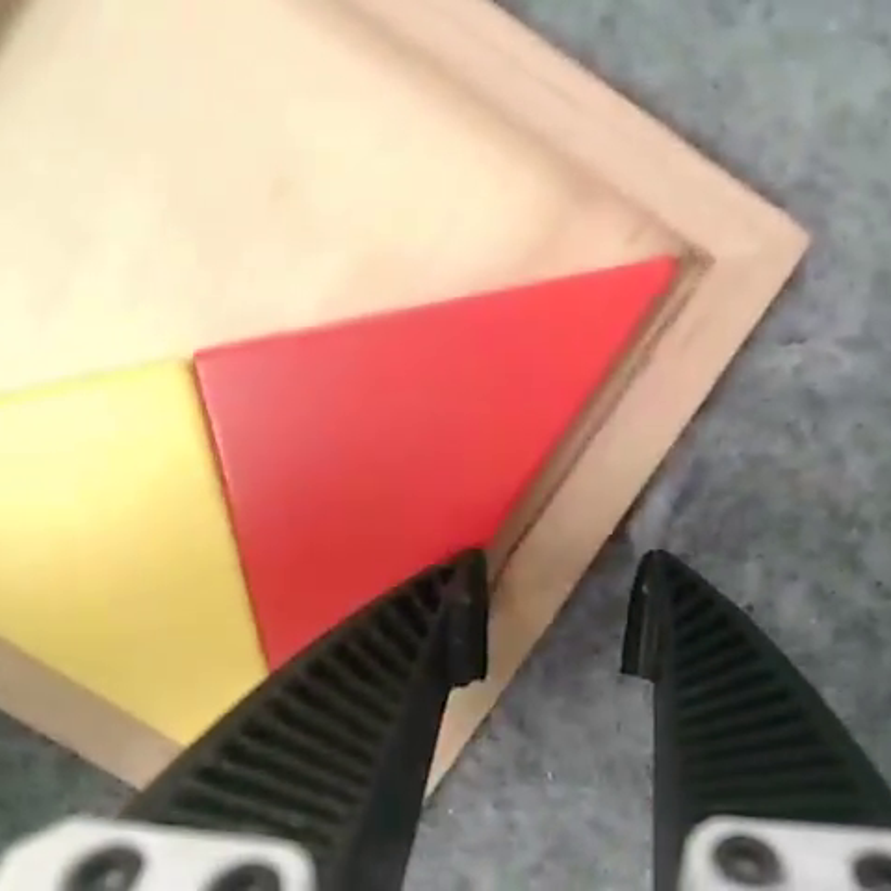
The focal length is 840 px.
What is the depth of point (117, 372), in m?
0.14
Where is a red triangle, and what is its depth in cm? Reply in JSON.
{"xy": [381, 440], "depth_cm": 13.8}
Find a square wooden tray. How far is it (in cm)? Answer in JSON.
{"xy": [166, 177], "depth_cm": 13.5}
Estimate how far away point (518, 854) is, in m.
0.14
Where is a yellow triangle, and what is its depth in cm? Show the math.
Location: (80, 528)
Edge pixels: (39, 391), (116, 705)
Apparent span = sqrt((116 - 39)^2 + (705 - 391)^2) = 323 px
Physical span ≈ 5.3 cm
Distance from the camera = focal length * physical span / apparent span = 840 * 5.3 / 323 = 13.8 cm
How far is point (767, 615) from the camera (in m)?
0.14
